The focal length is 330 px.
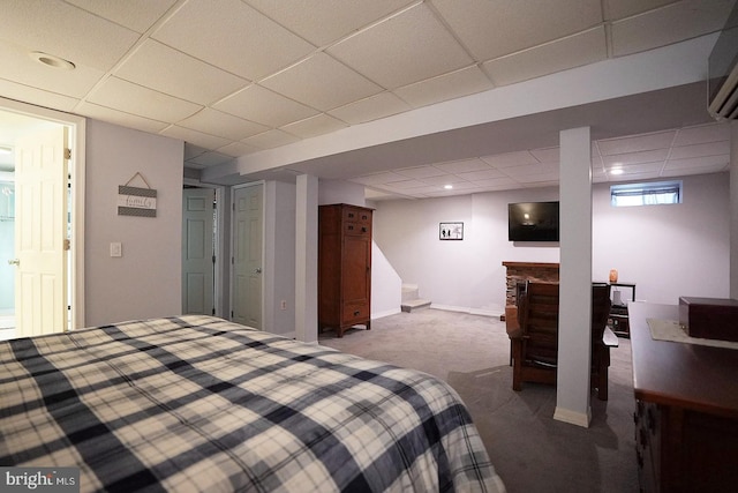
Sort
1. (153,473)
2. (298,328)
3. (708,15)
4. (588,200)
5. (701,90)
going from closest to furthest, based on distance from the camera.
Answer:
1. (153,473)
2. (708,15)
3. (701,90)
4. (588,200)
5. (298,328)

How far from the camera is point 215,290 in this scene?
16.8ft

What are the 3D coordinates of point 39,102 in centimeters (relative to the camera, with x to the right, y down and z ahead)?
(-264, -116, 265)

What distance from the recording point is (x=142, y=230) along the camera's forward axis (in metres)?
3.23

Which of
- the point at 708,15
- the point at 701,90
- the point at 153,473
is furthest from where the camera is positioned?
the point at 701,90

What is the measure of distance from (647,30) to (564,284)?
5.16 feet

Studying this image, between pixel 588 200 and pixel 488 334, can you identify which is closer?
pixel 588 200

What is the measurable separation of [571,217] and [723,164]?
3.49 metres

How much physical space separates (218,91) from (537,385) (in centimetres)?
369

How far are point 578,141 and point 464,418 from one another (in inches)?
86.8

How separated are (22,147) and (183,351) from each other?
3491 millimetres

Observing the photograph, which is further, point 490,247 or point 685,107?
point 490,247

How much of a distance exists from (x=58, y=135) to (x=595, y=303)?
4801 millimetres

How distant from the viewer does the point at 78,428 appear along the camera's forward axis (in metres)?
0.84

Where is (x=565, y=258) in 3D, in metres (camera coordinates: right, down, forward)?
(1.44, 0.08, 2.43)

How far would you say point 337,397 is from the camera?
102 cm

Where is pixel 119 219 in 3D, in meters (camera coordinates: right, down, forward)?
(-2.34, -0.25, 3.10)

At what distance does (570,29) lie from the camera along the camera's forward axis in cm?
171

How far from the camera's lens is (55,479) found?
677 mm

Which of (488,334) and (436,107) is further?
(488,334)

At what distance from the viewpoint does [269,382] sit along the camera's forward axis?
3.75 feet

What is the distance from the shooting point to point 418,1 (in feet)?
5.05

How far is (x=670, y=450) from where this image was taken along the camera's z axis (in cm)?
98
